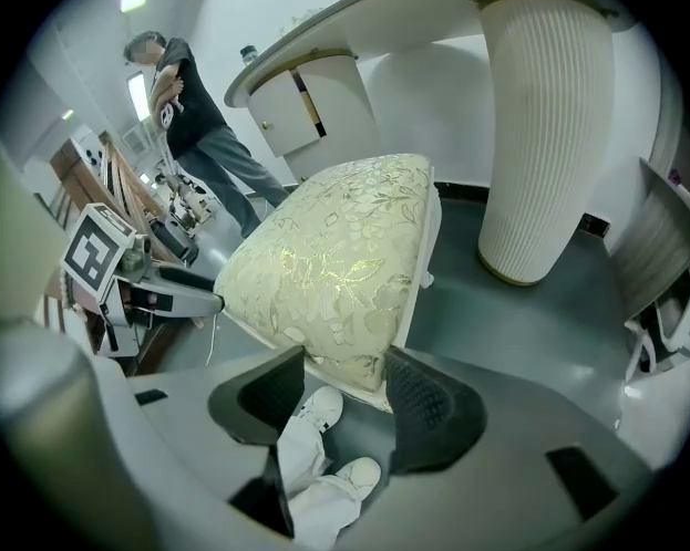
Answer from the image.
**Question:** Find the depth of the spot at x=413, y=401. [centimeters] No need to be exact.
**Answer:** approximately 6 centimeters

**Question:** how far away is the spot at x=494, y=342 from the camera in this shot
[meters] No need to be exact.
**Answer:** approximately 0.35 meters

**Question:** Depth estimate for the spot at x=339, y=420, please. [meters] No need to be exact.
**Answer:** approximately 0.38 meters

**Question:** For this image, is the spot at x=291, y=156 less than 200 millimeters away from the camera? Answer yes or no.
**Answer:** no

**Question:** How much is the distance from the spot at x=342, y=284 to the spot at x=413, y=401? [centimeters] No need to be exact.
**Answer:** approximately 8 centimeters

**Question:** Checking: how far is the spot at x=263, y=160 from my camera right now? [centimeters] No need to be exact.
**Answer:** approximately 148 centimeters

